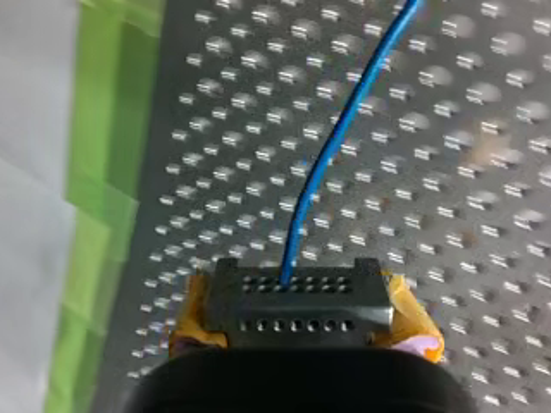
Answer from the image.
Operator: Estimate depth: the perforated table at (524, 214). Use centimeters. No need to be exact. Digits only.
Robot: 21
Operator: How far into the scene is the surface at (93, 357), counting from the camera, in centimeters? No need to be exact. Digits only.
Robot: 37
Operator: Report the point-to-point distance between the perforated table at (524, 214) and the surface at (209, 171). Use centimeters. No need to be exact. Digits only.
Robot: 15
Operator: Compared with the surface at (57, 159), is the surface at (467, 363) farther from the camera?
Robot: no
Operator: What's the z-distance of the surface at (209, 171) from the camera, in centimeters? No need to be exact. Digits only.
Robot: 27
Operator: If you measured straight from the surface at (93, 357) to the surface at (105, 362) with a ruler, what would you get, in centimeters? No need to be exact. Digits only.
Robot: 1
